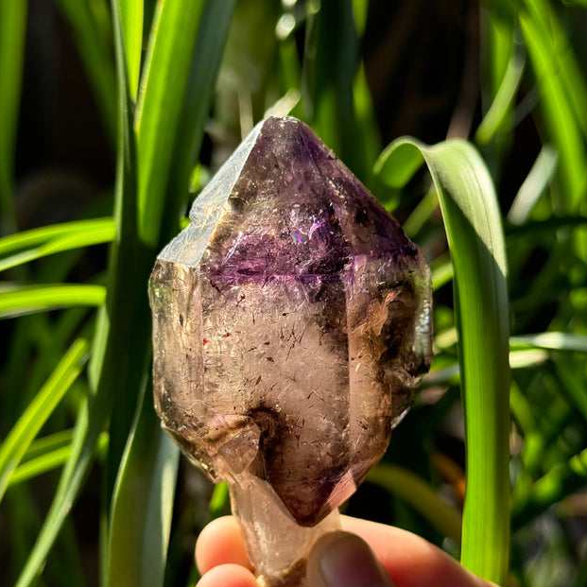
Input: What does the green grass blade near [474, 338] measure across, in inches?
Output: 0.3 inches
